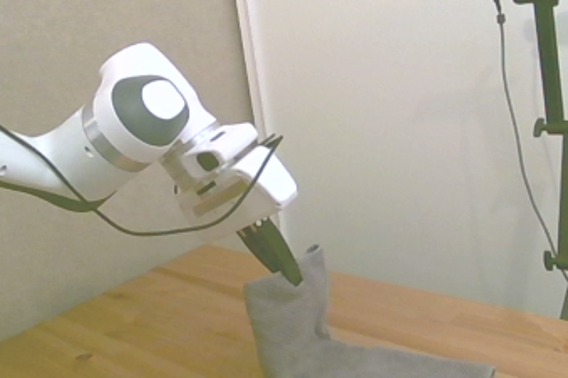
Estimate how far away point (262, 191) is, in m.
0.747
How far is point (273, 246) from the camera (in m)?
0.816
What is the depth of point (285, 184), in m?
0.749
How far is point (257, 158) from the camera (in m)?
0.746
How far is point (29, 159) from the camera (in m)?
0.688
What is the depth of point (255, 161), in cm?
74.3
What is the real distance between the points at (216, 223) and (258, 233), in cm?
6.4
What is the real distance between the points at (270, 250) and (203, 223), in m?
0.105
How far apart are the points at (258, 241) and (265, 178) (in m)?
0.117
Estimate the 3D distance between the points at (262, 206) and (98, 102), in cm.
21.4
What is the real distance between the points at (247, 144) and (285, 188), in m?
0.066
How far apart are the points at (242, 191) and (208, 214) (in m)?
0.094
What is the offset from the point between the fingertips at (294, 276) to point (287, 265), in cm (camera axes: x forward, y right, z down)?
-1.5, -0.8, -1.7
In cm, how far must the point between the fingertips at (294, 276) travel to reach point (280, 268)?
2.5
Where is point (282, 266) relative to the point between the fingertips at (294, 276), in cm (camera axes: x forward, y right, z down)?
-1.8, -1.4, -1.5
